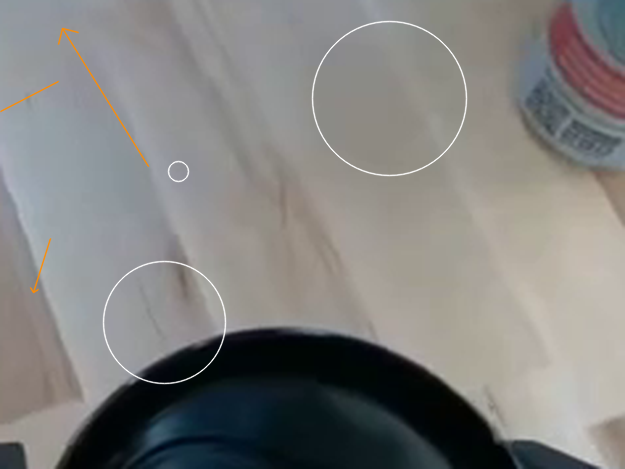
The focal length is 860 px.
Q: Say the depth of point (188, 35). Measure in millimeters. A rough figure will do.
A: 293 mm
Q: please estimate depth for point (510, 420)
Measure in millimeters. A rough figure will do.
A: 258 mm
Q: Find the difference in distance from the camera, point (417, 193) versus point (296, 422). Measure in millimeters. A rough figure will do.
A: 192 mm
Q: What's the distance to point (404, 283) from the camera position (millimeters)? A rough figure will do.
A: 270 mm
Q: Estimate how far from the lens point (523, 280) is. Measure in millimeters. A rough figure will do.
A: 277 mm
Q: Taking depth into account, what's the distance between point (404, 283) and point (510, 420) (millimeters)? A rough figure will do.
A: 51 mm
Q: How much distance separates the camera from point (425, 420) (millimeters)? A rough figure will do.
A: 94 mm
